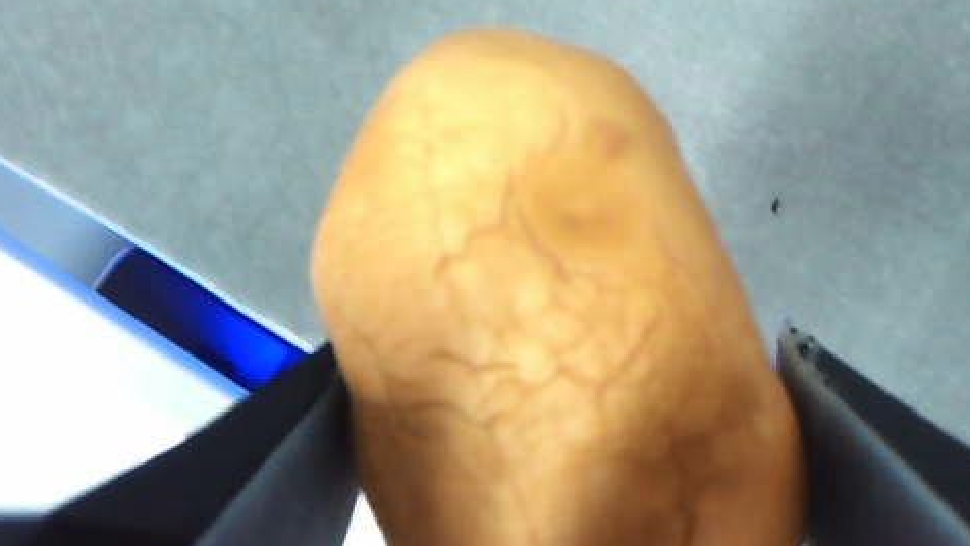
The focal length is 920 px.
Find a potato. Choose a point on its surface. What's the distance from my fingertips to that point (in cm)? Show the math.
Where the fingertips would meet: at (590, 349), depth ≈ 13.4 cm
Potato: at (555, 357), depth ≈ 9.0 cm
Forward = object depth - fingertip depth = 9.0 - 13.4 = -4.4 cm
Right of the fingertips ≈ -0.3 cm
Down from the fingertips ≈ -0.8 cm
Total distance = √(forward² + right² + down²) = √((-4.4)² + (-0.3)² + (-0.8)²) = 4.5 cm
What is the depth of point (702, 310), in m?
0.10
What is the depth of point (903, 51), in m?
0.35
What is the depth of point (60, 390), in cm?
33.0
